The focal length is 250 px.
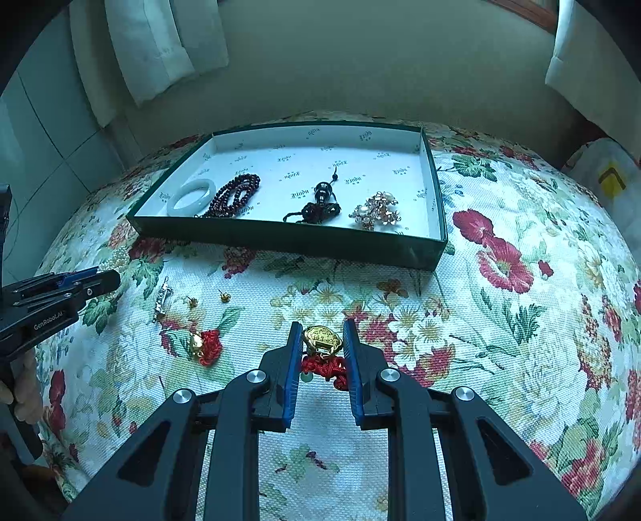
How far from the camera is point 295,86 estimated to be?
17.83 inches

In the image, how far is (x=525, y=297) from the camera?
15.4cm

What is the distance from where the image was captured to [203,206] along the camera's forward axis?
25.7 centimetres

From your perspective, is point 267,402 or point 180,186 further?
point 180,186

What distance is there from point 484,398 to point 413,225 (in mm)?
155

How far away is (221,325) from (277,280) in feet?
0.182

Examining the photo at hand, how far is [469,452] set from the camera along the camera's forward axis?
3.9 centimetres

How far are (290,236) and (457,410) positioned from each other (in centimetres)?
15.9

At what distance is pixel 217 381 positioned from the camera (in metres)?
0.144

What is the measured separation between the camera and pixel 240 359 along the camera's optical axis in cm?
15.3

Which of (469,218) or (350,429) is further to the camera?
(469,218)

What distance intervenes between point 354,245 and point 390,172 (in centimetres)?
14.0

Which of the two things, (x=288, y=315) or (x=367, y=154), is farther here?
(x=367, y=154)

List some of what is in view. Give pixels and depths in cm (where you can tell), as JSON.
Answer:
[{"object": "gold pendant", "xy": [321, 339], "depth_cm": 11.4}, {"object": "red knotted cord", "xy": [325, 368]}]

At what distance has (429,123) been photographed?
0.418m

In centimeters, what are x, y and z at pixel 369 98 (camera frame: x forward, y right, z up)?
(46.0, 10.6, 38.9)

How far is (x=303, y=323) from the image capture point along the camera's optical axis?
0.166m

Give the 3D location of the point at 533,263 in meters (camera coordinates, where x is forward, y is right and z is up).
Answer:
(0.172, 0.202, 0.004)
